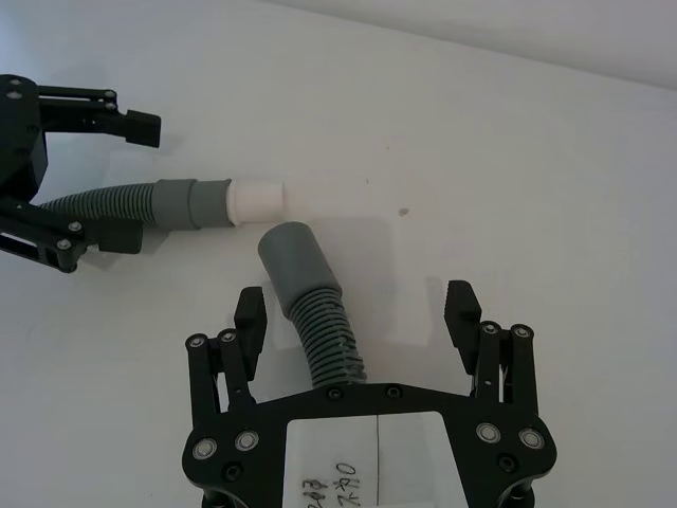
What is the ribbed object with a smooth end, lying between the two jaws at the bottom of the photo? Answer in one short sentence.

It is a flexible hose.

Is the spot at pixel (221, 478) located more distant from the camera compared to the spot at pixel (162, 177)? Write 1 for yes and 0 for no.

0

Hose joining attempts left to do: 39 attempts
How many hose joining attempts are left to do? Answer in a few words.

39 attempts

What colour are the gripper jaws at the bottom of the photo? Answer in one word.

Black

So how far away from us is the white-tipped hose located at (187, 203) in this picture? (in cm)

Around 19.5 cm.

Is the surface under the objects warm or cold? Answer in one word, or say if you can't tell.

Unknown

